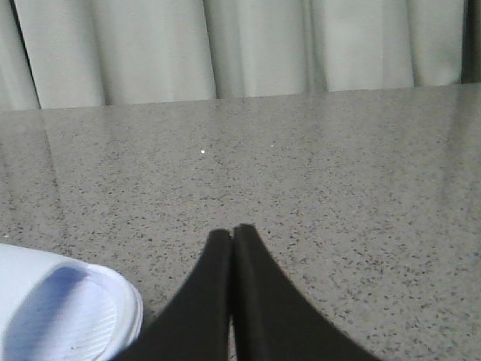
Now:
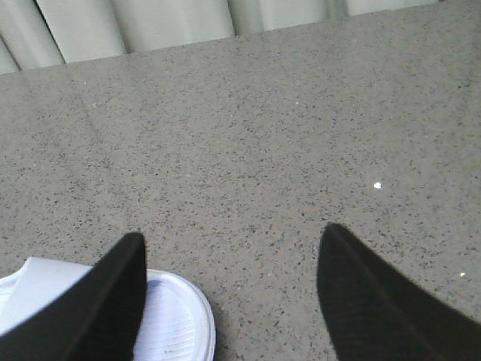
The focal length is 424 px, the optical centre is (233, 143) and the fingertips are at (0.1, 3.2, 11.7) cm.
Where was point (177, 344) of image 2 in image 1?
[89, 340]
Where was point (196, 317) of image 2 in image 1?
[119, 311]
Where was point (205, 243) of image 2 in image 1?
[151, 253]
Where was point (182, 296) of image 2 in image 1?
[109, 289]
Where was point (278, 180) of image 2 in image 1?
[245, 203]
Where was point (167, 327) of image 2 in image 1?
[82, 324]
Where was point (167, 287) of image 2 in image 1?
[93, 280]
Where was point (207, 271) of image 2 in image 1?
[147, 280]
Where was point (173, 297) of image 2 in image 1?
[98, 291]
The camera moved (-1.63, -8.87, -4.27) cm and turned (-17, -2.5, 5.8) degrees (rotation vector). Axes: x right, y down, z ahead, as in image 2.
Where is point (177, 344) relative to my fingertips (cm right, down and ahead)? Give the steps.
In image 1: (89, 340)
Lens distortion: small
Without the rotation = (89, 340) rotated by (17, 2.5, -5.8) degrees = (134, 212)
Parallax in y = 212 - 344 = -132 px
Pixels from centre = 212 - 143 = 69 px
Depth = (focal length · move down - pixels from centre · move ahead) / parallax = (424 · (-8.87) - 69 · (-4.27)) / (-132) = (-3760.88 - (-294.63)) / (-132) = -3466.25 / (-132) = 26.3 cm
Right of the camera = (x - centre x) · depth / focal length = (177 - 233) · 26.3 / 424 = -3.5 cm
Down from the camera = (y - centre y) · depth / focal length = (344 - 143) · 26.3 / 424 = 12.5 cm
From the fingertips = (right, down, depth) - fingertips = (-3.5, 12.5, 26.3) - (0.1, 3.2, 11.7) = (-3.6, 9.3, 14.6) cm
Would closing now pinch that exact spot? no
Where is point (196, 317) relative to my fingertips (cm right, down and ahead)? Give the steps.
In image 1: (119, 311)
Lens distortion: small
Without the rotation = (119, 311) rotated by (17, 2.5, -5.8) degrees = (156, 185)
Parallax in y = 185 - 317 = -132 px
Pixels from centre = 185 - 143 = 42 px
Depth = (focal length · move down - pixels from centre · move ahead) / parallax = (424 · (-8.87) - 42 · (-4.27)) / (-132) = (-3760.88 - (-179.34)) / (-132) = -3581.54 / (-132) = 27.1 cm
Right of the camera = (x - centre x) · depth / focal length = (196 - 233) · 27.1 / 424 = -2.4 cm
Down from the camera = (y - centre y) · depth / focal length = (317 - 143) · 27.1 / 424 = 11.1 cm
From the fingertips = (right, down, depth) - fingertips = (-2.4, 11.1, 27.1) - (0.1, 3.2, 11.7) = (-2.5, 7.9, 15.4) cm
Would closing now pinch that exact spot? no
